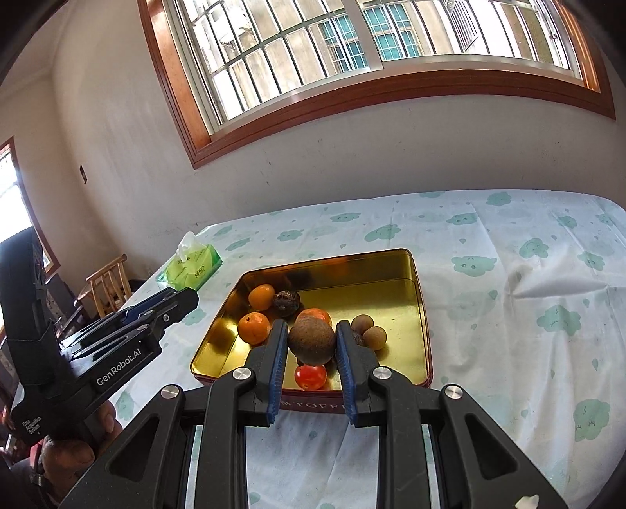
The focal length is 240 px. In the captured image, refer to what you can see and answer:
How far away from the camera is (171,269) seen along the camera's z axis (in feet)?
1.440

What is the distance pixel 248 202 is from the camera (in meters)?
0.872

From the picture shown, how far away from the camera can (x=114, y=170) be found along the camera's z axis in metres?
1.152

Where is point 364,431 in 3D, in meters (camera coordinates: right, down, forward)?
(0.045, 0.141, 0.167)

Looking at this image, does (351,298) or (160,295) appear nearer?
(160,295)

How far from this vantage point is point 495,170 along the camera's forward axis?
0.455 metres

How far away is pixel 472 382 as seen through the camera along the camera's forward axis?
0.531 feet

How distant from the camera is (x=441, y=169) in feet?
1.737

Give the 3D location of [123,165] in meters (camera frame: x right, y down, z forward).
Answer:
(-1.191, -0.637, 1.073)

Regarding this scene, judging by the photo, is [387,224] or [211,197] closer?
[387,224]

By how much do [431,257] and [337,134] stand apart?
0.459 m

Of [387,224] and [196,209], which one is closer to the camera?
[387,224]

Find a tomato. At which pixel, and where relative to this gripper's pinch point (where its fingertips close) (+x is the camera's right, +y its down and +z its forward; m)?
[310, 377], offset (-0.002, 0.065, 0.076)

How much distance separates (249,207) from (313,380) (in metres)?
0.796

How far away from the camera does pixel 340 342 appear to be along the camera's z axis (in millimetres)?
98

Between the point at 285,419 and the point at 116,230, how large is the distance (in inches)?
94.58

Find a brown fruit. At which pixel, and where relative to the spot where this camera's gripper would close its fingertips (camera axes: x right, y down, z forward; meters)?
(312, 340), offset (-0.001, -0.002, -0.022)

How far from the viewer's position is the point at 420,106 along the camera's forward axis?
0.455 metres

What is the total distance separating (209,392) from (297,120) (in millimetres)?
703

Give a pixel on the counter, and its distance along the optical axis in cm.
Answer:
(509,314), 19.1 cm
